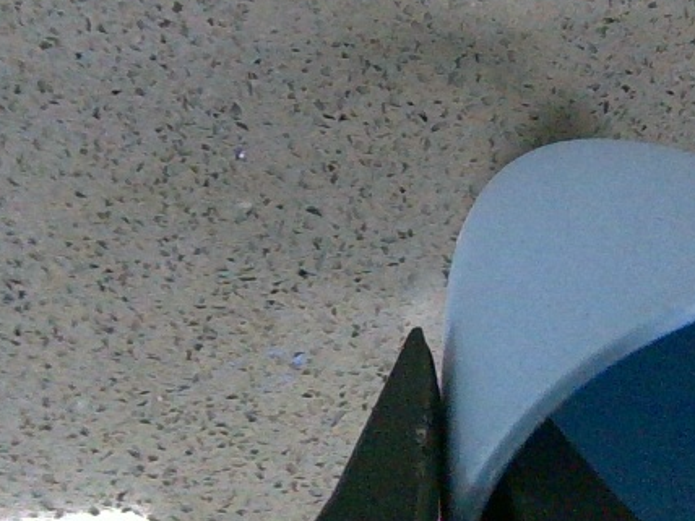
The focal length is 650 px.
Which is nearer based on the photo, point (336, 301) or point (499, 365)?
point (499, 365)

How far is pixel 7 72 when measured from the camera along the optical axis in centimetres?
17.6

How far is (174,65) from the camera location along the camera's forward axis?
0.176 m

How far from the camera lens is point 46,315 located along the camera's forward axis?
0.594ft

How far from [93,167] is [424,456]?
0.456ft

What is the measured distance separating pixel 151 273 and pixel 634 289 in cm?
14.1

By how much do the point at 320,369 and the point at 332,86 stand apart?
3.08 inches

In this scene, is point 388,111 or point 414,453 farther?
point 388,111

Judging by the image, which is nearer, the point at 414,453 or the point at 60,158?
the point at 414,453

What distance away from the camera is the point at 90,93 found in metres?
0.176

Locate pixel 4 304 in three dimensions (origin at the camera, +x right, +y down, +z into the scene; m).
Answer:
(-0.093, 0.012, 0.181)

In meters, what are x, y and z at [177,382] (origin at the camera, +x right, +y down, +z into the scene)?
(-0.047, 0.033, 0.183)

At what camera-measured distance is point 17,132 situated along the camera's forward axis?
0.177 m

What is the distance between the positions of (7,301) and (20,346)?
0.042ft

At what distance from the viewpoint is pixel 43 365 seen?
183 millimetres

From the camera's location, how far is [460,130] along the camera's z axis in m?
0.177

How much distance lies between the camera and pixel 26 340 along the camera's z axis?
182 millimetres

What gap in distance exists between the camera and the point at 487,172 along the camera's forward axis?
17.8 cm

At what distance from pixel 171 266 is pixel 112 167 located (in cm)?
3.1

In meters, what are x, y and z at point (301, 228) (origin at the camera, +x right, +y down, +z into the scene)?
(-0.013, -0.009, 0.179)

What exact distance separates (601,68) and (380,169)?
0.226ft
